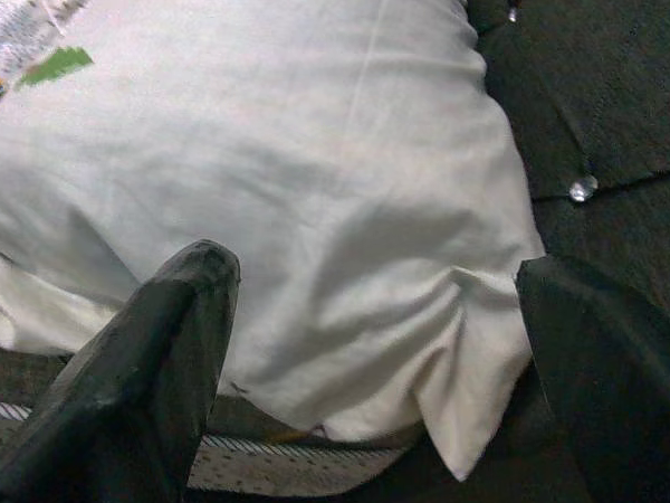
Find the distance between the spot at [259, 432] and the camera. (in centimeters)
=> About 30.8 centimeters.
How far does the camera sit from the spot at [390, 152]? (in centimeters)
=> About 22.7 centimeters.
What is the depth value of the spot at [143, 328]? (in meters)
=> About 0.065 meters.
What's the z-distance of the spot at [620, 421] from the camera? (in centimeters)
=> About 6.7 centimeters.
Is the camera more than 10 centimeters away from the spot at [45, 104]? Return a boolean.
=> True
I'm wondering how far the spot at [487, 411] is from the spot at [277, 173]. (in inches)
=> About 6.5 inches.
